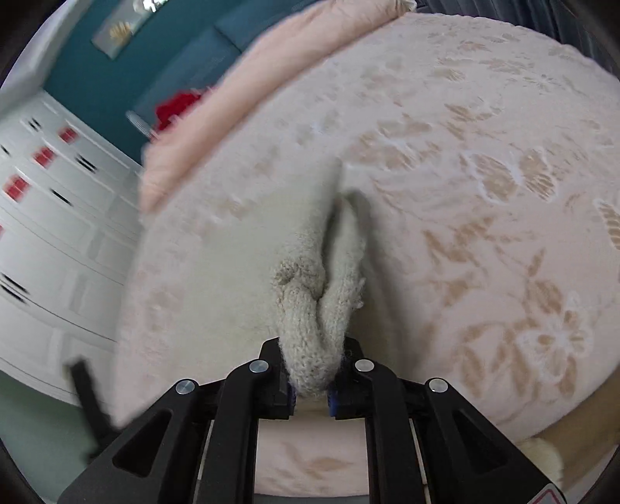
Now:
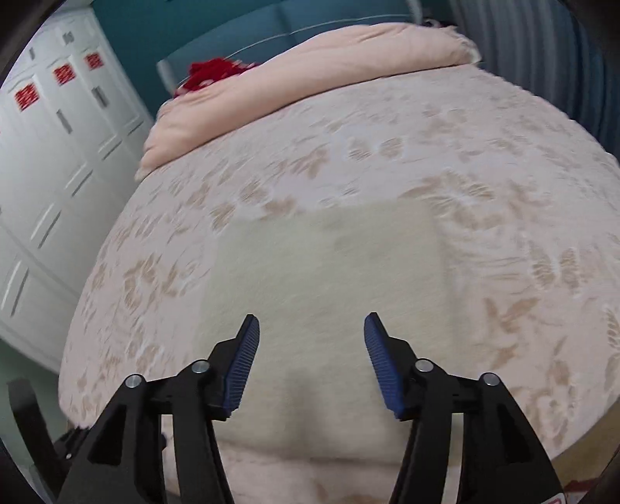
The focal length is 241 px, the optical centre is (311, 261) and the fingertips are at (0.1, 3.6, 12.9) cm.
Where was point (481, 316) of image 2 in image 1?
[422, 252]
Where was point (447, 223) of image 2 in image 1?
[380, 170]
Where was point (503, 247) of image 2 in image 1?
[444, 173]
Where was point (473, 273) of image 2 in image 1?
[409, 210]
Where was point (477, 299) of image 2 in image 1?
[415, 235]
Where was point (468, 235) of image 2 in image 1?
[402, 174]
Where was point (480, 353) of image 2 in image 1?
[424, 292]
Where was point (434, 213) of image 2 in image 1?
[368, 165]
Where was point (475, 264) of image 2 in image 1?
[411, 201]
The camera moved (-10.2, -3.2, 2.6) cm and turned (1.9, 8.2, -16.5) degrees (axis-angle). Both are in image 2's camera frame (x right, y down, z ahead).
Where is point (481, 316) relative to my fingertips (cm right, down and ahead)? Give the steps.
Match in image 1: (422, 252)
Lens distortion: too large to triangulate
Depth by eye ~ 19.6 cm
Right of the camera ~ 17.3 cm
Down from the camera ~ 5.6 cm
Offset = (right, down, depth) - fingertips = (17.3, 5.6, 19.6) - (0.1, 3.6, 12.9) = (17.2, 2.0, 6.7) cm
If I closed now, would that point be between the fingertips? no
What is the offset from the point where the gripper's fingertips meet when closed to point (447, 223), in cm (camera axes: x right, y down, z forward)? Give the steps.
Match in image 1: (380, 170)
Lens distortion: too large to triangulate
Depth by eye ~ 27.5 cm
Right of the camera ~ 17.7 cm
Down from the camera ~ -4.9 cm
Offset = (right, down, depth) - fingertips = (17.7, -4.9, 27.5) - (0.1, 3.6, 12.9) = (17.6, -8.5, 14.6) cm
If I closed now, would that point be between the fingertips? no
